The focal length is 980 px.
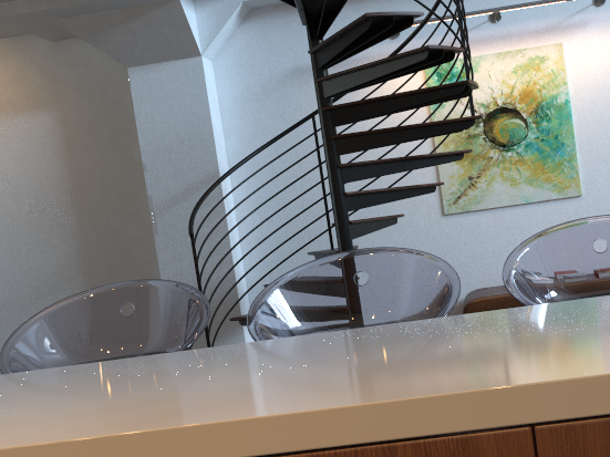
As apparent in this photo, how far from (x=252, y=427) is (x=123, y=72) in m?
7.30

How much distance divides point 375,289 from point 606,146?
5.49m

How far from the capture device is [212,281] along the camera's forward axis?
25.7 ft

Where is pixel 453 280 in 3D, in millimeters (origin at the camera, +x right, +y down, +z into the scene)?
(361, 126, 2369)

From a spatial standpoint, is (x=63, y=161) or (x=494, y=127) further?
(x=63, y=161)

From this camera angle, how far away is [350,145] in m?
6.43

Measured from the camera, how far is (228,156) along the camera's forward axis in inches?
319

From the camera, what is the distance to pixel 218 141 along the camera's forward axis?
793cm

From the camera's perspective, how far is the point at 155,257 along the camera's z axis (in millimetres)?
8234

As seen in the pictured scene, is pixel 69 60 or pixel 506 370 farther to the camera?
pixel 69 60

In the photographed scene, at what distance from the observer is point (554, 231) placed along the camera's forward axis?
8.27 feet

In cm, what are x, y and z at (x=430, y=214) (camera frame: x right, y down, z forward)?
(100, -12, 782)

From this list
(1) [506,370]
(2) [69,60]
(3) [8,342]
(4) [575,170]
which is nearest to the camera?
(1) [506,370]

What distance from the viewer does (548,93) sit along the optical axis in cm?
762

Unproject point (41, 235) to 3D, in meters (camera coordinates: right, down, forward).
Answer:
(-2.17, 0.06, 8.40)

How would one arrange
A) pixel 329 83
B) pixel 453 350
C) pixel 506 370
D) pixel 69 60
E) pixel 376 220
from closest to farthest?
pixel 506 370 < pixel 453 350 < pixel 329 83 < pixel 376 220 < pixel 69 60

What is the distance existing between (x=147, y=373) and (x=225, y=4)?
20.5 ft

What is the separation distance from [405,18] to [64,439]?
15.5ft

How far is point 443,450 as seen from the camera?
1.19 m

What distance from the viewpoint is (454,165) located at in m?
7.77

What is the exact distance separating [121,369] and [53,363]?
68 cm

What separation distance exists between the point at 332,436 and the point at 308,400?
0.31 feet
